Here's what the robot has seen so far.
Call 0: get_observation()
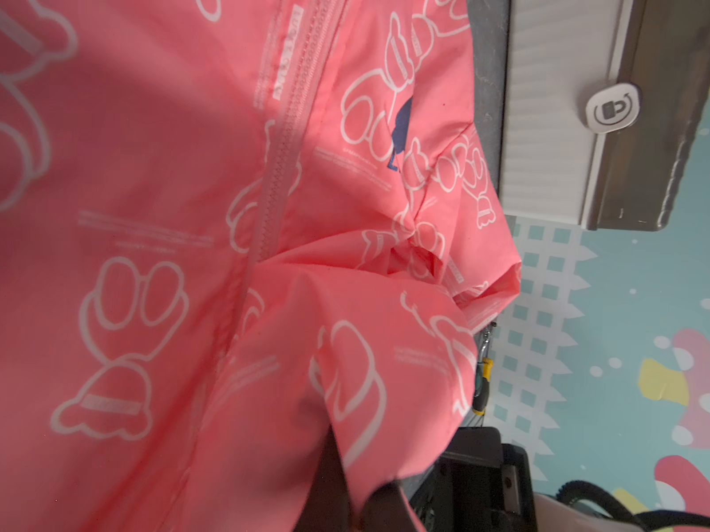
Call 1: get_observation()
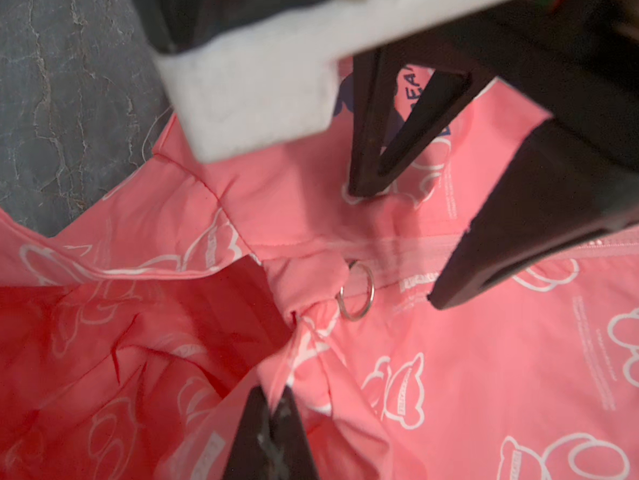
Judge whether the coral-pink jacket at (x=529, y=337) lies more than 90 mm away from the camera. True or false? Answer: true
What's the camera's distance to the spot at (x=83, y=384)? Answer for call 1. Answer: about 197 mm
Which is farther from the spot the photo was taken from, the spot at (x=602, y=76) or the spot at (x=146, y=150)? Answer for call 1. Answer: the spot at (x=146, y=150)
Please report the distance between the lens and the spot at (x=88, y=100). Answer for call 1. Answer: about 240 mm
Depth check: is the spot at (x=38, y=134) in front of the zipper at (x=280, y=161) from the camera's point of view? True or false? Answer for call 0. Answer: true
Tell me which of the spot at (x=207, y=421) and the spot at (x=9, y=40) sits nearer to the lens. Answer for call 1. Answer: the spot at (x=207, y=421)
